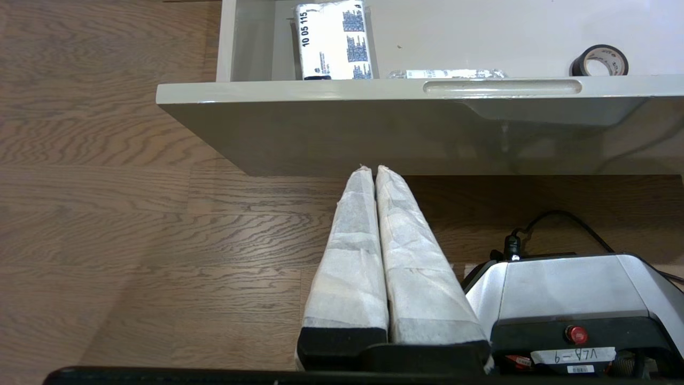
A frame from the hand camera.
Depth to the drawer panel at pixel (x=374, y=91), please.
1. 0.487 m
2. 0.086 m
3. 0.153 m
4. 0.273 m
4.
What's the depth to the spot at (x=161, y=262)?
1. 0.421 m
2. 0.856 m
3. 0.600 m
2.
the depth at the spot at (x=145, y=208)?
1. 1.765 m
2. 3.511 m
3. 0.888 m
3.
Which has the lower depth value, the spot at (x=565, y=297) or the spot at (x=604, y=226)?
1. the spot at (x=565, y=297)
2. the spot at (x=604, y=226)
1.
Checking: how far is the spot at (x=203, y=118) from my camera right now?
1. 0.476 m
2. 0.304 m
2.
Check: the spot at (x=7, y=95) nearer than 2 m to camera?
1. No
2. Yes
2.
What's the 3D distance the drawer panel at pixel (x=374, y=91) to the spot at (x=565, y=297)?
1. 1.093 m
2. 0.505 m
2.
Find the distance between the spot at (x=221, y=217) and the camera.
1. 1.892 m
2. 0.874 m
2.
